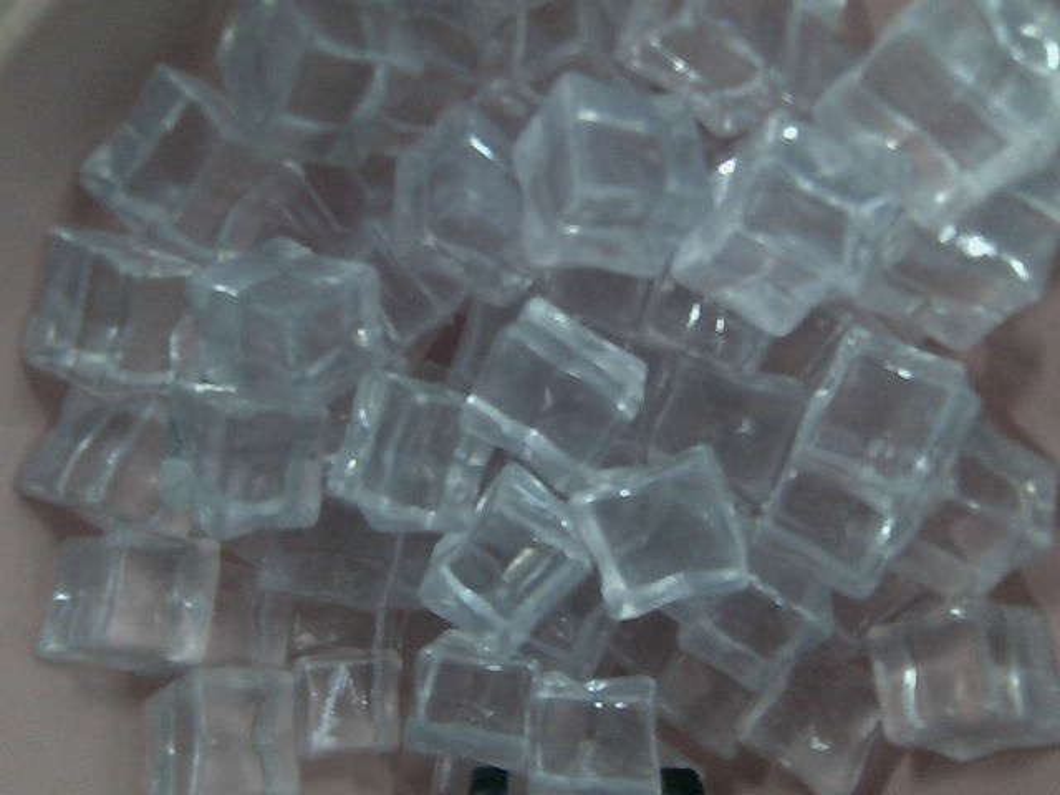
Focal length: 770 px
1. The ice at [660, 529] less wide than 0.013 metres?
no
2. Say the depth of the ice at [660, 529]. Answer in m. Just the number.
0.140
